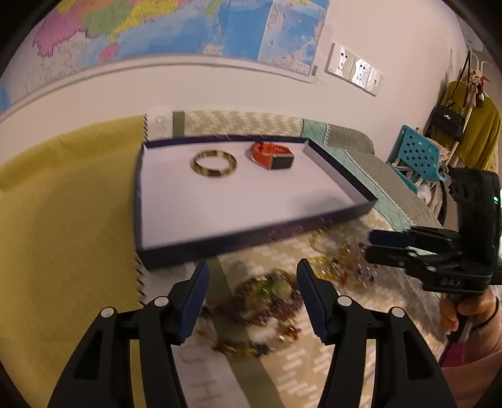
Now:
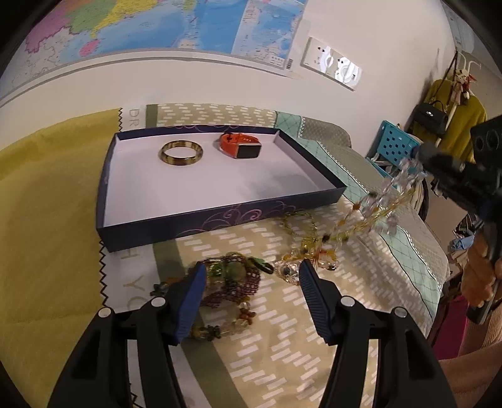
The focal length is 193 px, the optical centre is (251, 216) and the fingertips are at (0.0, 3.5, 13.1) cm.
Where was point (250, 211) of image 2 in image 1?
[292, 227]
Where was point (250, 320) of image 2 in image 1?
[296, 336]
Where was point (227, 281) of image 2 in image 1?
[273, 300]
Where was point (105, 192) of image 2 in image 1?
[140, 207]
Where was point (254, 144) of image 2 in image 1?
[287, 155]
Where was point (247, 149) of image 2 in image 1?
[281, 161]
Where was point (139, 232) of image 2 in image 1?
[182, 251]
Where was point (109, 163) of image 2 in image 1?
[139, 174]
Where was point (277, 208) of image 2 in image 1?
[318, 223]
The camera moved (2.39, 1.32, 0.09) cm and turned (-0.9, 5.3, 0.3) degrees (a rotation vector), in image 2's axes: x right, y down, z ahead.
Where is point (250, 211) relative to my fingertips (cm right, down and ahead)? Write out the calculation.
Match in image 1: (292, 227)
Lens distortion: small
Corrected for the turn = (292, 227) rotated by (0.9, -5.3, -0.3) degrees = (274, 224)
Shift in x = 274 - 250 = 24 px
Pixels from centre = 274 - 251 = 23 px
Depth = (focal length * move right - pixels from centre * move ahead) / shift = (193 * 2.39 - 23 * 0.09) / 24 = (461.27 - 2.07) / 24 = 459.2 / 24 = 19.1 cm
Right of the camera = (x - centre x) * depth / focal length = (250 - 251) * 19.1 / 193 = -0.1 cm
Down from the camera = (y - centre y) * depth / focal length = (211 - 216) * 19.1 / 193 = -0.5 cm
From the fingertips = (right, down, depth) - fingertips = (-0.1, -0.5, 19.1) - (0.0, 3.5, 13.1) = (-0.1, -4.0, 6.0) cm
Between the fingers? no
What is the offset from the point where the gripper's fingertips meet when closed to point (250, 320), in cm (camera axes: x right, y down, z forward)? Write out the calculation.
Match in image 1: (296, 336)
Lens distortion: too large to triangulate
Depth by eye ~ 13.2 cm
Right of the camera ~ -0.1 cm
Down from the camera ~ 7.9 cm
From the fingertips = (right, down, depth) - fingertips = (-0.1, 7.9, 13.2) - (0.0, 3.5, 13.1) = (-0.1, 4.4, 0.1) cm
Between the fingers? no
